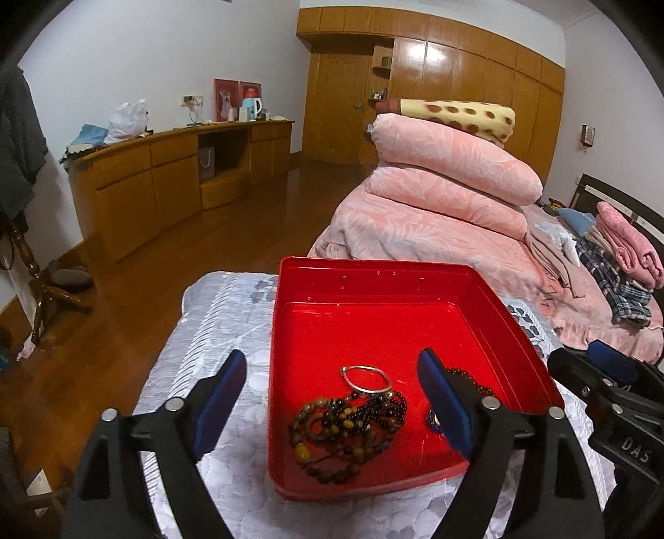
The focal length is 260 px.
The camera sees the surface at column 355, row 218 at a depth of 71.2 centimetres.
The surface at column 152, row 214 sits 116.0 centimetres from the camera.
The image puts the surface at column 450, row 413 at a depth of 7.3 centimetres.
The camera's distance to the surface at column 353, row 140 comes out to 326.0 centimetres.
